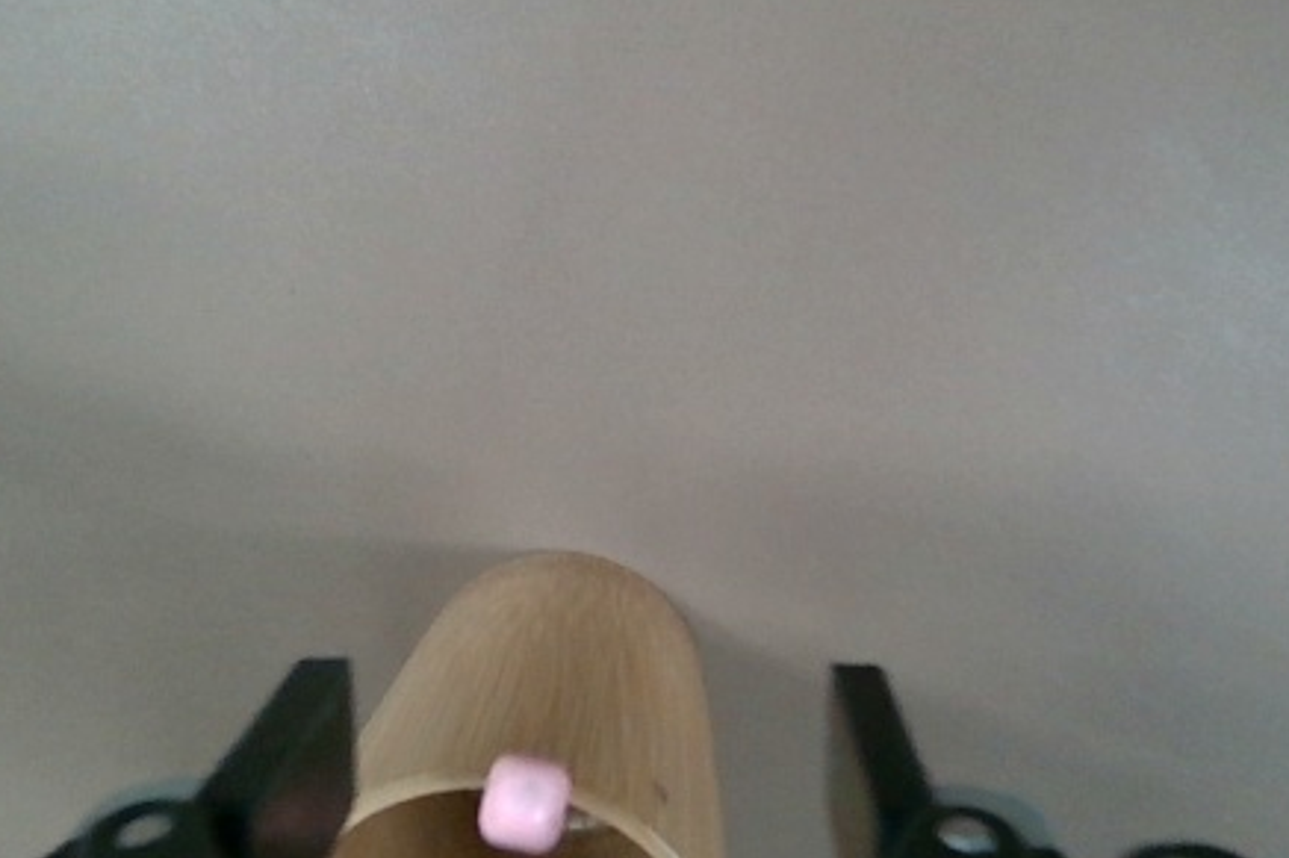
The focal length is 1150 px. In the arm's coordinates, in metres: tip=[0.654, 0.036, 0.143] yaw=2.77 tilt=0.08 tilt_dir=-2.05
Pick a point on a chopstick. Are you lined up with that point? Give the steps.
Chopstick: at (526, 800)
Going straight down, the gripper lands at: (624, 502)
Error right in the picture ≈ -0.013 m
Error up in the picture ≈ -0.020 m
Picture right, in the arm's axes = (cos(yaw), sin(yaw)) = (cos(2.77), sin(2.77)) = (-0.932, 0.363)
Picture up, in the arm's axes = (-sin(yaw), cos(yaw)) = (-0.363, -0.932)
Move = error right · picture right + error up · picture up = -0.013 · (-0.932, 0.363) + (-0.020) · (-0.363, -0.932) = (0.019, 0.014) m
Target = tip + move = (0.654, 0.036) + (0.019, 0.014) = (0.673, 0.050) m
Length of the move = √(0.019² + 0.014²) = 0.024 m
Lined up (within 0.02 m)? 0.024 ≥ 0.02, so no
